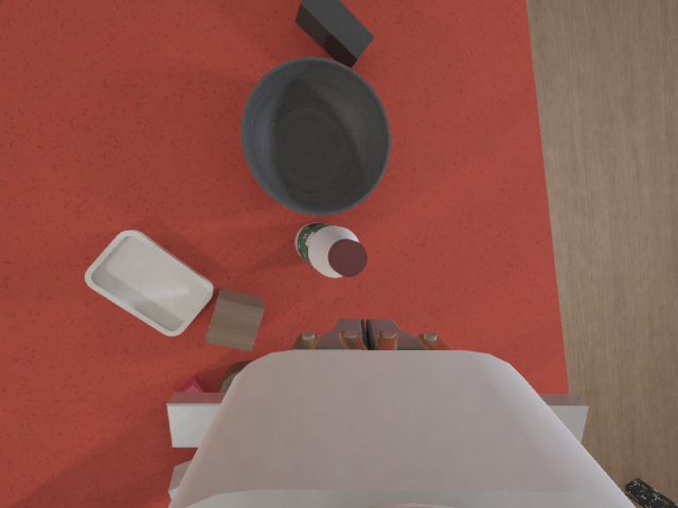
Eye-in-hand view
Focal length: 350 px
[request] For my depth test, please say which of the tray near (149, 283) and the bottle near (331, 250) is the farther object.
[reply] tray
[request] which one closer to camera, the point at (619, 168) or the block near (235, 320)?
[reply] block near (235, 320)
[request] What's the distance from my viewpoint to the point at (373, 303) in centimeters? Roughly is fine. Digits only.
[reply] 44
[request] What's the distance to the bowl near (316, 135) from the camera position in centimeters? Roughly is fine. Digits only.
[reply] 39
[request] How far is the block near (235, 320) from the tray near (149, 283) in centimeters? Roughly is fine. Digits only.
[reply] 10
